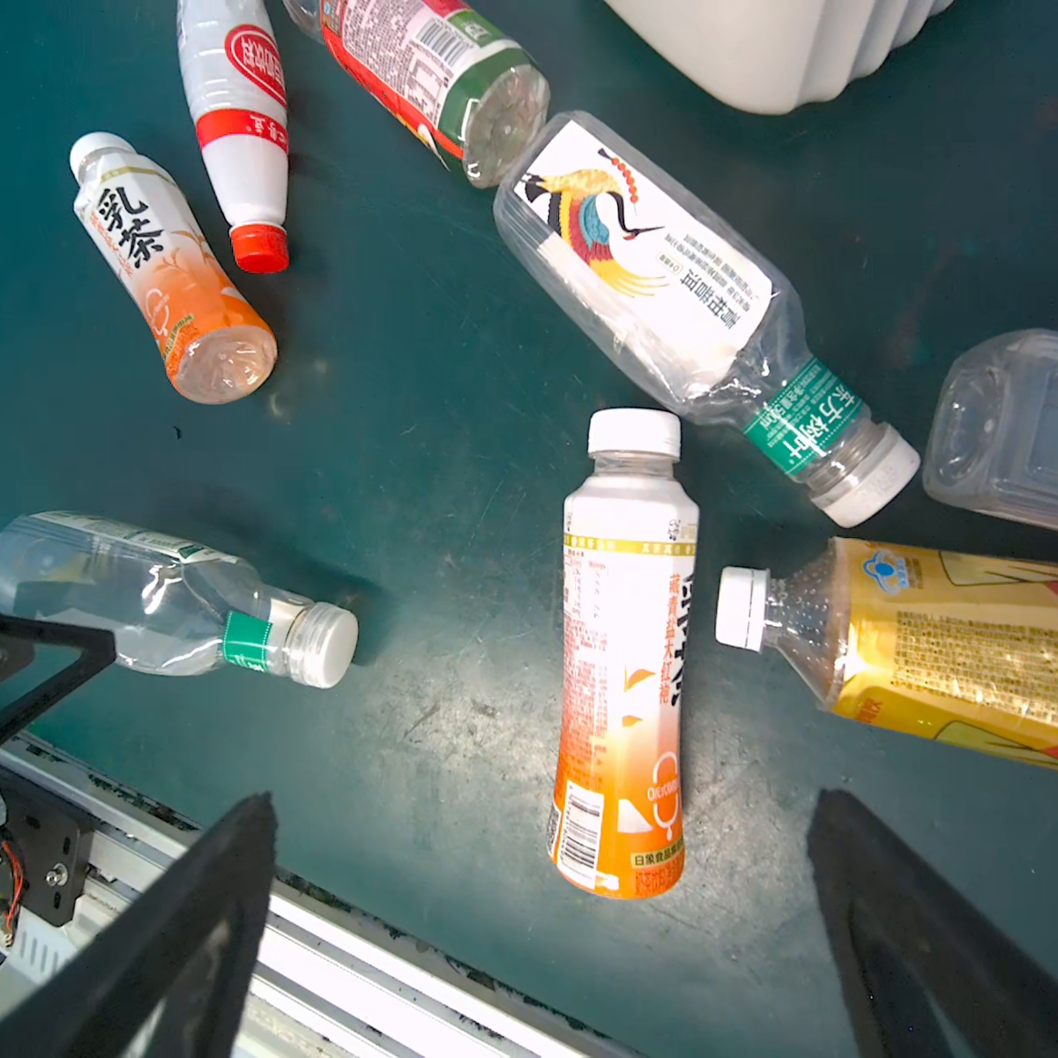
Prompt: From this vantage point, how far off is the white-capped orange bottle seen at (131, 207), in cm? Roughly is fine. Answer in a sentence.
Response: The camera sees the white-capped orange bottle seen at (131, 207) at a depth of 35 centimetres.

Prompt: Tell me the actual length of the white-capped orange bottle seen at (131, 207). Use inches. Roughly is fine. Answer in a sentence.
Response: The object referred to as the white-capped orange bottle seen at (131, 207) is roughly 7 inches long.

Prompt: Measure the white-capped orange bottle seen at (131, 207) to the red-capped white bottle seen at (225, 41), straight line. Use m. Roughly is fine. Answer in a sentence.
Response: The distance of the white-capped orange bottle seen at (131, 207) from the red-capped white bottle seen at (225, 41) is about 0.10 metres.

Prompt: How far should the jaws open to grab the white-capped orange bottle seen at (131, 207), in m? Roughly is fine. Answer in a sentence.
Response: The real-world width of the white-capped orange bottle seen at (131, 207) is close to 0.05 metres.

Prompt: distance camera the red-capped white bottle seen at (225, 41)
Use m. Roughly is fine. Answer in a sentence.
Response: The distance from the camera to the red-capped white bottle seen at (225, 41) is 0.33 metres.

